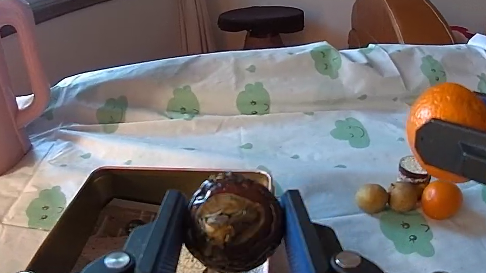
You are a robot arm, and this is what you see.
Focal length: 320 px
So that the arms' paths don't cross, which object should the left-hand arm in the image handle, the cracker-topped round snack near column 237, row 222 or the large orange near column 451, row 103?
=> the cracker-topped round snack
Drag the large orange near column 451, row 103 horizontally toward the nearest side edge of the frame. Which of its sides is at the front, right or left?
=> right
